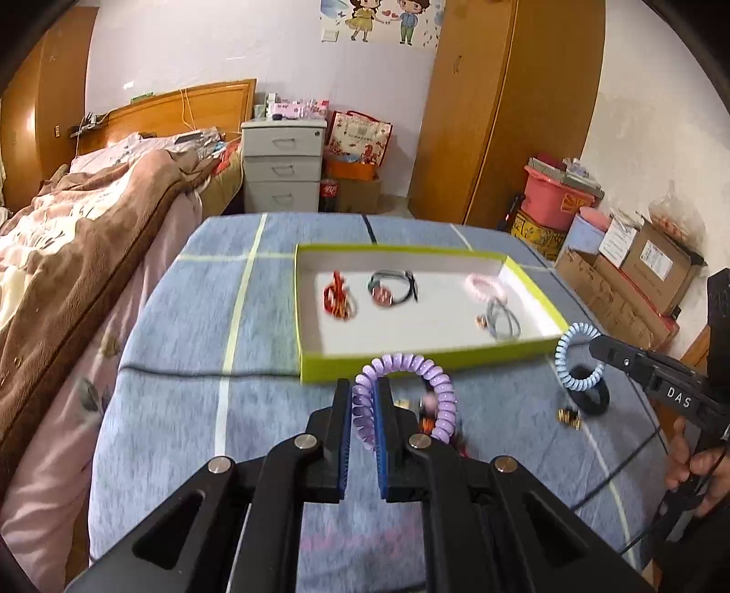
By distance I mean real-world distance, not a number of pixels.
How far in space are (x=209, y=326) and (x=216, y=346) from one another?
2.6 centimetres

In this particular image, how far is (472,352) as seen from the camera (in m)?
0.210

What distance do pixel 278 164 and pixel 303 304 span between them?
46.09 inches

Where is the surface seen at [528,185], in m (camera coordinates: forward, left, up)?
(0.940, -0.708, 0.543)

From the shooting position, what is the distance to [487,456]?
16.9 centimetres

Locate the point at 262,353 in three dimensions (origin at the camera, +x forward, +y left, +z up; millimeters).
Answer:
(213, 78, -31)

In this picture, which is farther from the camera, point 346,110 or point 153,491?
point 346,110

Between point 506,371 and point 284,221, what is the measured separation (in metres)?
0.345

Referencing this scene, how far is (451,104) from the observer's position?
1.058 metres

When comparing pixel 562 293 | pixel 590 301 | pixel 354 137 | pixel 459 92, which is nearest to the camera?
pixel 562 293

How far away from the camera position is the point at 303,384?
19.7 centimetres

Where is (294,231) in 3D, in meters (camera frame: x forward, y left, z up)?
(0.365, 0.090, 0.113)

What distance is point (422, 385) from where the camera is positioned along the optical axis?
8.40 inches

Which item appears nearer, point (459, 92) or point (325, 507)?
point (325, 507)

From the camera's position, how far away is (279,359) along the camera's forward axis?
211 millimetres

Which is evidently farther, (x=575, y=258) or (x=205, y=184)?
(x=205, y=184)

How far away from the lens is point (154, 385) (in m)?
0.167

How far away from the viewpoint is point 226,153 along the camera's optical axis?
1076mm

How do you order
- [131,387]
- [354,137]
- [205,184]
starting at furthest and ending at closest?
[354,137], [205,184], [131,387]

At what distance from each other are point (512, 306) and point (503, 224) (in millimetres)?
977

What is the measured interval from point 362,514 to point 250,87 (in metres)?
1.799

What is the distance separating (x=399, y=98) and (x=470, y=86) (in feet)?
2.044
